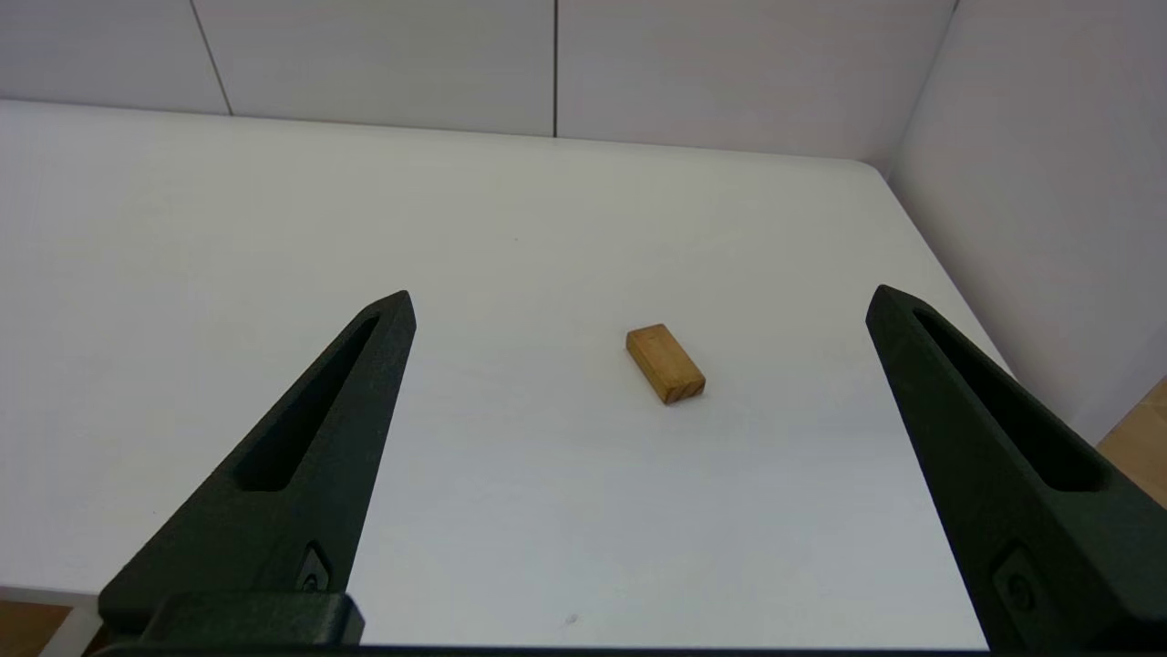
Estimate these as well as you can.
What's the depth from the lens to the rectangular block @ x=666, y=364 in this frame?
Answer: 37 centimetres
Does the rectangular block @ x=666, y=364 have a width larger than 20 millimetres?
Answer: yes
